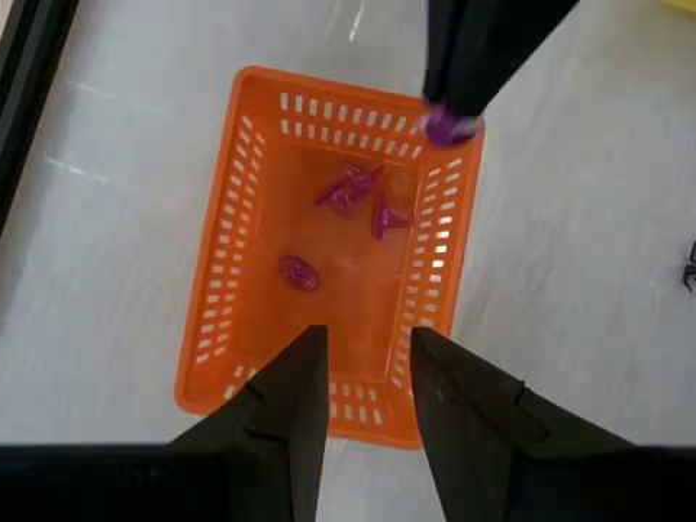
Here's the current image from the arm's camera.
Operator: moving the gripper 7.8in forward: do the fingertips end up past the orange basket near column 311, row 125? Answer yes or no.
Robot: Yes
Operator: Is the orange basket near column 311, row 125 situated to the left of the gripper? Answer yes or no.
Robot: Yes
